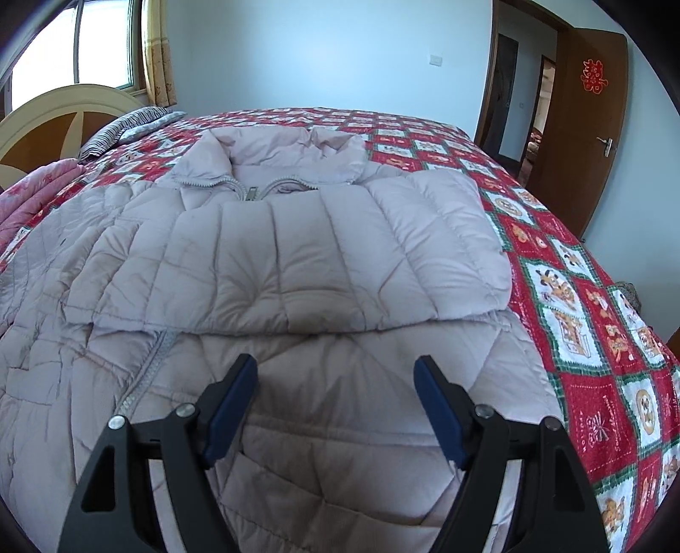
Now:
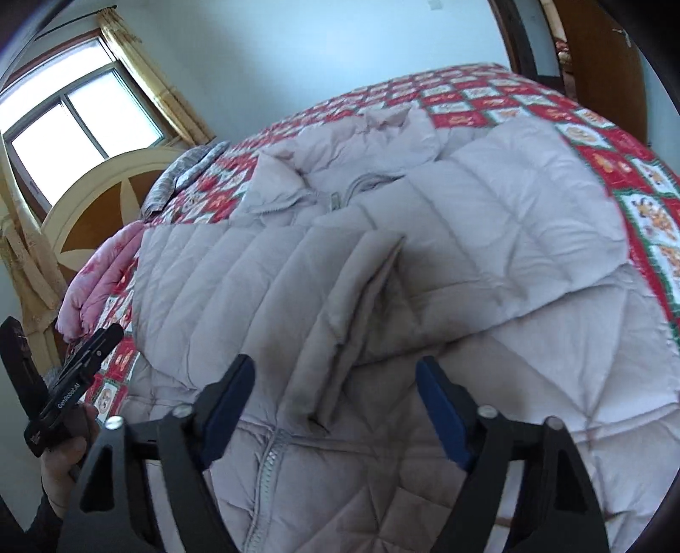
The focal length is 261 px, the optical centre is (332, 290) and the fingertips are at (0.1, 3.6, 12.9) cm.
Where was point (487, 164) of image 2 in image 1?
[394, 199]
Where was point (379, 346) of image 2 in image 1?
[242, 324]
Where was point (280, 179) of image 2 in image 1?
[212, 160]
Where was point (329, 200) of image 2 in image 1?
[246, 191]
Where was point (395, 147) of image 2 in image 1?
[324, 164]
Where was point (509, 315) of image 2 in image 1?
[370, 325]
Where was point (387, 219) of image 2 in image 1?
[287, 221]
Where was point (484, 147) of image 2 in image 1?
[400, 185]
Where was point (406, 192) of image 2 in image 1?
[313, 203]
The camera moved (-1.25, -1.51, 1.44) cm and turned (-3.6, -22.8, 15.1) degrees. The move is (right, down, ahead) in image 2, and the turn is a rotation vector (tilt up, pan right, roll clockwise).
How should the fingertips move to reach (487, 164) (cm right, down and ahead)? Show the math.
Match in image 1: (394, 199)
Lens distortion: too large to triangulate
Depth by eye ≈ 15.6 cm
Right of the camera ≈ 11.9 cm
Down from the camera ≈ -9.6 cm
Offset = (right, down, depth) - fingertips = (11.9, -9.6, 15.6) - (0.1, 3.6, 12.9) = (11.8, -13.2, 2.7) cm
Is that point where the fingertips would close? no
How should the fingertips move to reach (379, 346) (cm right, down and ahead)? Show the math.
Match in image 1: (242, 324)
Lens distortion: small
Without the rotation = (242, 324) rotated by (3.6, 22.8, -15.1) degrees = (357, 314)
Disparity in y = 314 - 346 = -32 px
Pixels from centre = 314 - 290 = 24 px
Depth = (focal length * move down - pixels from centre * move ahead) / disparity = (261 * (-1.51) - 24 * 1.44) / (-32) = (-394.11 - 34.56) / (-32) = -428.67 / (-32) = 13.4 cm
Right of the camera = (x - centre x) * depth / focal length = (379 - 332) * 13.4 / 261 = 2.4 cm
Down from the camera = (y - centre y) * depth / focal length = (346 - 290) * 13.4 / 261 = 2.9 cm
Offset = (right, down, depth) - fingertips = (2.4, 2.9, 13.4) - (0.1, 3.6, 12.9) = (2.3, -0.7, 0.5) cm
Is that point where the fingertips would close? maybe
